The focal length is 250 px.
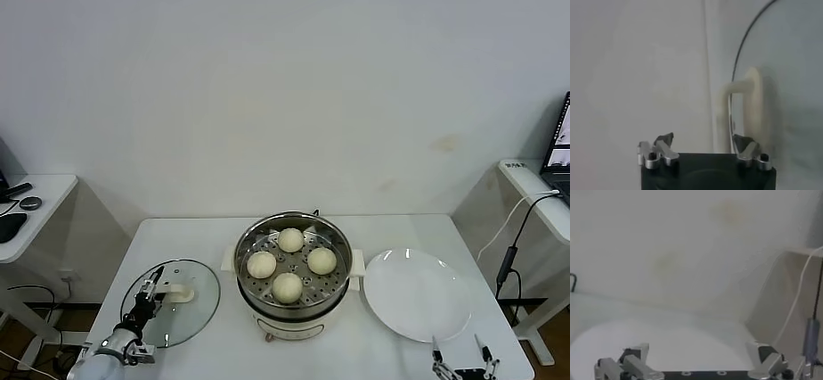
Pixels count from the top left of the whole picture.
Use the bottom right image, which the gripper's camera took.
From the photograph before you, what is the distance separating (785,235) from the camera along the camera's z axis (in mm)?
759

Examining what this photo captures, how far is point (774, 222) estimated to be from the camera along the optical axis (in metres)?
0.747

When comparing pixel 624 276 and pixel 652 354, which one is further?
pixel 624 276

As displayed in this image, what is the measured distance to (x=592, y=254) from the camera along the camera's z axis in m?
0.702

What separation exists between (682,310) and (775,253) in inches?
13.25

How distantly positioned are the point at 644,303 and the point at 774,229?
45.0 cm

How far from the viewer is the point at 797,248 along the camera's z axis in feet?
2.326

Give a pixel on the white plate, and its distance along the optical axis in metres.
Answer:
(670, 346), 0.500 metres

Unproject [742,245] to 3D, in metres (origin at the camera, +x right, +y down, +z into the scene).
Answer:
(0.138, -0.117, 0.750)

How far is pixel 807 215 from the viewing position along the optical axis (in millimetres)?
756

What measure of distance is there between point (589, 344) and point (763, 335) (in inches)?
22.67

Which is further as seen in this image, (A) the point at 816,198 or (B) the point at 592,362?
(A) the point at 816,198

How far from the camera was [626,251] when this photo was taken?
71.2 centimetres

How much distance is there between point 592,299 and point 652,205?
1.041ft

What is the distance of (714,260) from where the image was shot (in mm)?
749

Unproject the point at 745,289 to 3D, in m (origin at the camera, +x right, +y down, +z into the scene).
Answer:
(0.151, 0.016, 0.780)

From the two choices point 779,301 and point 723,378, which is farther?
point 779,301

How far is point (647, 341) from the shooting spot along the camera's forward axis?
49.3cm
